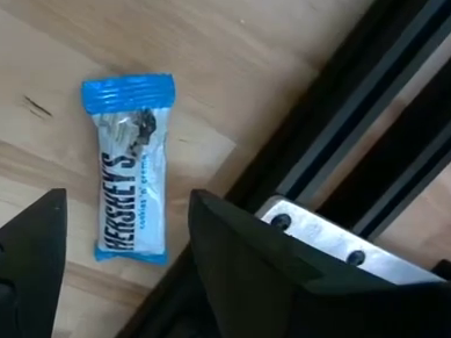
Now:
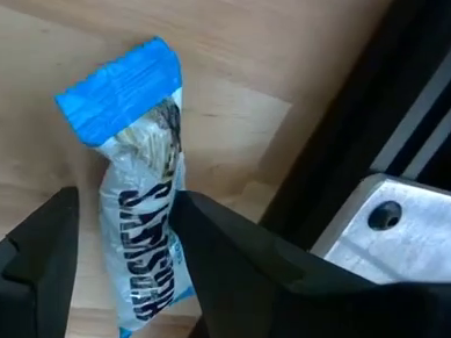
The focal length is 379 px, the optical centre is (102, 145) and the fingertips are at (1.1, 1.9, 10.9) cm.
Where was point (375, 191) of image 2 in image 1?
[275, 205]
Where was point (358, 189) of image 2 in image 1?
[266, 203]
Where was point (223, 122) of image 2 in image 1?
[192, 146]
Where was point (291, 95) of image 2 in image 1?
[237, 139]
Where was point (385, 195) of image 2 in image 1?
[281, 209]
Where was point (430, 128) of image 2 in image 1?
[314, 172]
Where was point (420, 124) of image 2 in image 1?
[307, 169]
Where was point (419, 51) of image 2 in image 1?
[312, 125]
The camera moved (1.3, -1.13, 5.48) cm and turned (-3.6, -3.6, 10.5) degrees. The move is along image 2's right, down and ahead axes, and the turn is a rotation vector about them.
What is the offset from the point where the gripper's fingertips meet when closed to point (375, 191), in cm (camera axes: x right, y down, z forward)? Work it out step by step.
Match in image 1: (275, 205)
Lens distortion: small
Without the rotation = (275, 205) rotated by (3.6, 3.6, -10.5) degrees = (310, 147)
Parallax in x = 310 - 375 = -65 px
Pixels from centre = 310 - 102 = 208 px
Depth = (focal length · move right - pixels from centre · move ahead) / parallax = (379 · 1.3 - 208 · 5.48) / (-65) = (492.7 - 1139.84) / (-65) = -647.14 / (-65) = 10.0 cm
Right of the camera = (x - centre x) · depth / focal length = (375 - 102) · 10.0 / 379 = 7.2 cm
Down from the camera = (y - centre y) · depth / focal length = (191 - 145) · 10.0 / 379 = 1.2 cm
Offset = (right, down, depth) - fingertips = (7.2, 1.2, 10.0) - (1.1, 1.9, 10.9) = (6.1, -0.7, -0.9) cm
Between the fingers? no
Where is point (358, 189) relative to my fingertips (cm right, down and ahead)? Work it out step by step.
Match in image 1: (266, 203)
Lens distortion: small
Without the rotation = (266, 203) rotated by (3.6, 3.6, -10.5) degrees = (300, 147)
Parallax in x = 300 - 358 = -58 px
Pixels from centre = 300 - 102 = 198 px
Depth = (focal length · move right - pixels from centre · move ahead) / parallax = (379 · 1.3 - 198 · 5.48) / (-58) = (492.7 - 1085.04) / (-58) = -592.34 / (-58) = 10.2 cm
Right of the camera = (x - centre x) · depth / focal length = (358 - 102) · 10.2 / 379 = 6.9 cm
Down from the camera = (y - centre y) · depth / focal length = (189 - 145) · 10.2 / 379 = 1.2 cm
Offset = (right, down, depth) - fingertips = (6.9, 1.2, 10.2) - (1.1, 1.9, 10.9) = (5.8, -0.7, -0.7) cm
Between the fingers? no
